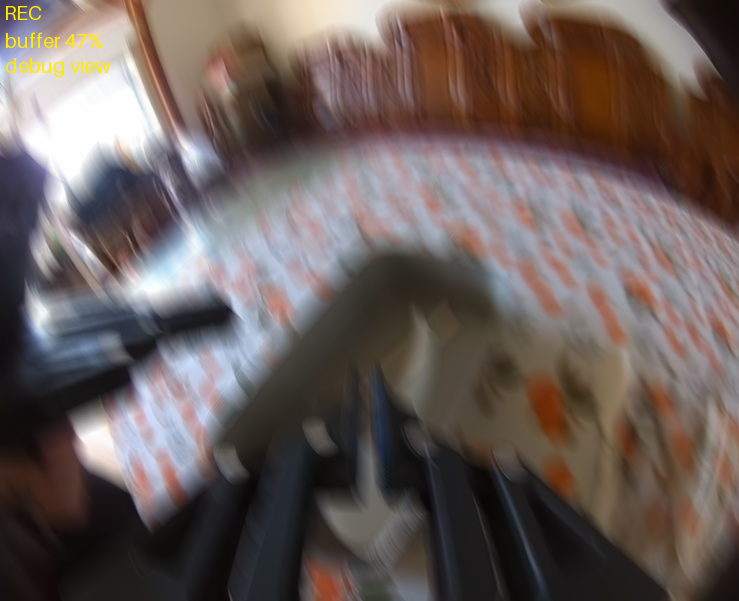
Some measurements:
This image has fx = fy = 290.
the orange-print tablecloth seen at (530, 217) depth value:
0.303 m
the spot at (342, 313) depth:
0.225 m
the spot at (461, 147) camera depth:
0.534 m
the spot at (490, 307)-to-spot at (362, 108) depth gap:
1.045 m
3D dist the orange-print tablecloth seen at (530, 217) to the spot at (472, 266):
0.188 m
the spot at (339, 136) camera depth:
1.434 m
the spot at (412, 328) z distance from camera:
0.231 m
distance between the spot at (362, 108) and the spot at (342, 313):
1.502 m
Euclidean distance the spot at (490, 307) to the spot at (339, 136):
1.618 m
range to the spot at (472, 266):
0.197 m
